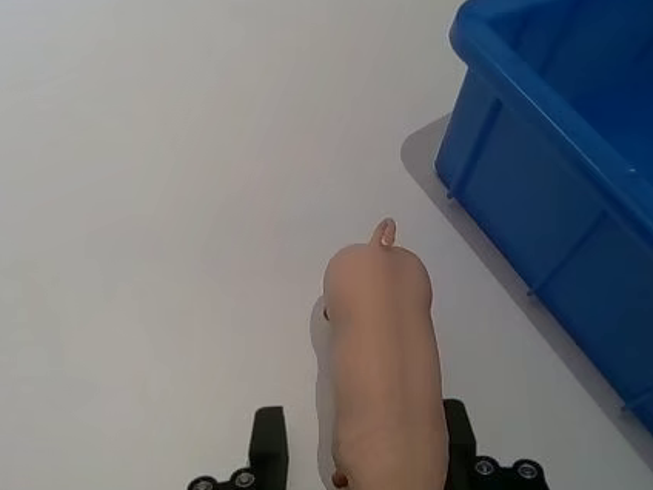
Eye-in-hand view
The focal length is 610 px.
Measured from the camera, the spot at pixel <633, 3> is 8 in away.
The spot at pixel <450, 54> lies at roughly 10 in from the camera.
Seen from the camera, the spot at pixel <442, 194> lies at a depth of 9 in.
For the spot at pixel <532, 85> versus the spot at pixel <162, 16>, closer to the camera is the spot at pixel <532, 85>.
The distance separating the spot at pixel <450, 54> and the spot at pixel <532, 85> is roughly 5 in.
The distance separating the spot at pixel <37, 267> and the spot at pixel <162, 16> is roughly 5 in.
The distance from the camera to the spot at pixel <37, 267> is 7 in.
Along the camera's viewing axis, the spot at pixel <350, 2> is 10 in out.
